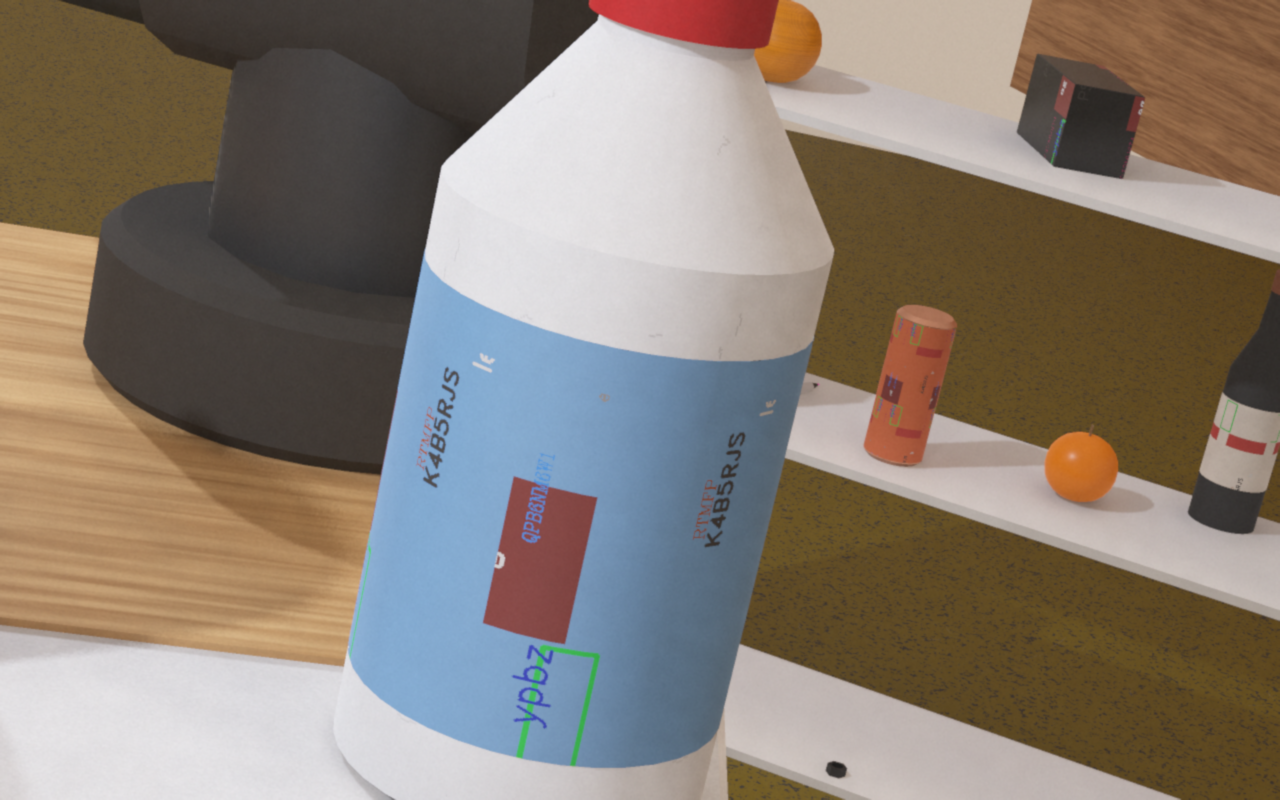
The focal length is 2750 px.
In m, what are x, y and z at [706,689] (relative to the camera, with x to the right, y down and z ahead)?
(0.011, 0.049, 0.463)

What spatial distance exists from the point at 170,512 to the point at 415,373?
0.125 metres

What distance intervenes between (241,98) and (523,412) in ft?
0.664

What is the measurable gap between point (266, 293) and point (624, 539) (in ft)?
0.586

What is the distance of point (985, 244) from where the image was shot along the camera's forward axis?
15.009 ft

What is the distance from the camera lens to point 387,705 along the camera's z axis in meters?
0.460

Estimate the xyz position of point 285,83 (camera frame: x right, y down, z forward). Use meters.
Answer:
(-0.077, -0.069, 0.600)

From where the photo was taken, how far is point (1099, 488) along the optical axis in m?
2.382

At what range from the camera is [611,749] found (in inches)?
17.86

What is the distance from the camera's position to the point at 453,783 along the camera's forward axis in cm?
45.5

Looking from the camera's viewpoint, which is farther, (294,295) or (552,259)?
(294,295)

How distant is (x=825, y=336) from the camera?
3835 millimetres

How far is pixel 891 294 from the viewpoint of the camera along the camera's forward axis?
413.2 centimetres

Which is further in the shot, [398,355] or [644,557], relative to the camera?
[398,355]

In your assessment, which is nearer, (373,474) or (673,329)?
(673,329)

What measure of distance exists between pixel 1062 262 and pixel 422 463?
13.756 feet

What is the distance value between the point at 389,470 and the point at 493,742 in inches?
1.92

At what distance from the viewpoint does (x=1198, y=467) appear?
361.9 centimetres

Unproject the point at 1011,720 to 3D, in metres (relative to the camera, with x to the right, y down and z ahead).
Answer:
(0.362, 0.312, 2.677)

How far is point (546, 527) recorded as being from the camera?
0.439 m
